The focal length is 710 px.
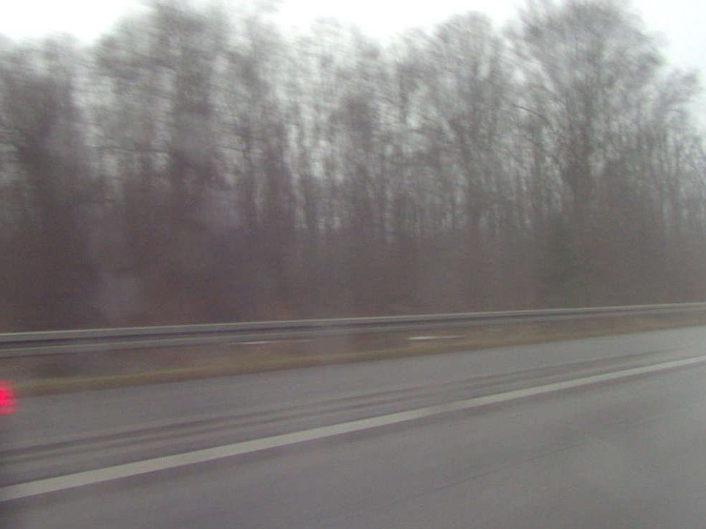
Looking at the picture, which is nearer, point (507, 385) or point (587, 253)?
point (507, 385)

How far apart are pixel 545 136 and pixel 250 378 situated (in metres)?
49.5

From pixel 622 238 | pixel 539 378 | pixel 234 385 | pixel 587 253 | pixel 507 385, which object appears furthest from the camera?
pixel 622 238

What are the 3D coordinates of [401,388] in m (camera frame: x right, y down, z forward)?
(0.65, 1.64, 9.91)

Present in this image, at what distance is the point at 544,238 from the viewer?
162ft

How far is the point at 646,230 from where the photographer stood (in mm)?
48858

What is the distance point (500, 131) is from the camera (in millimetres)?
62591

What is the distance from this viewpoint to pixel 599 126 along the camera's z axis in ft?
184

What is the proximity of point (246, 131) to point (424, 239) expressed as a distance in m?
23.7

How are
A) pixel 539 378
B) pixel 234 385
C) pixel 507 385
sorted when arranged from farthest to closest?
1. pixel 539 378
2. pixel 507 385
3. pixel 234 385

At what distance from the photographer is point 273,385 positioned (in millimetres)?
9644

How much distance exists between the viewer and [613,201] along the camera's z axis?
5066cm

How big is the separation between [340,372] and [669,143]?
2107 inches

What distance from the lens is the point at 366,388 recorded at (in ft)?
32.4

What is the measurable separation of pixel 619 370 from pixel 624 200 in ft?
130

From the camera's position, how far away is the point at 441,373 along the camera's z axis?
37.8 feet

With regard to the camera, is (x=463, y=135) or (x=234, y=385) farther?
(x=463, y=135)

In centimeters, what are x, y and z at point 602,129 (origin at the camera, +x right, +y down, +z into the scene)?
(1767, -934, 5475)

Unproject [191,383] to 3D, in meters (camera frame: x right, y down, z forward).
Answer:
(-2.29, 1.63, 9.83)

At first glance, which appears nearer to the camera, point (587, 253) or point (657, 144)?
point (587, 253)

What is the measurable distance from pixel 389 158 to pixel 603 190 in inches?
619

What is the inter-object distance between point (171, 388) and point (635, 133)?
50459 mm

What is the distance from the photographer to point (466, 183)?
2348 inches
